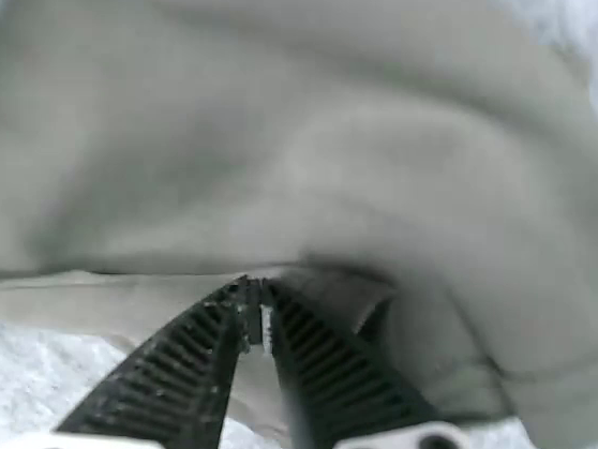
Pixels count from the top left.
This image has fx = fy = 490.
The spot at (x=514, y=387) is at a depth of 152mm.
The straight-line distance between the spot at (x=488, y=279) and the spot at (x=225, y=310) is 74mm.
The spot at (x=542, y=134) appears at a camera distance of 122mm.
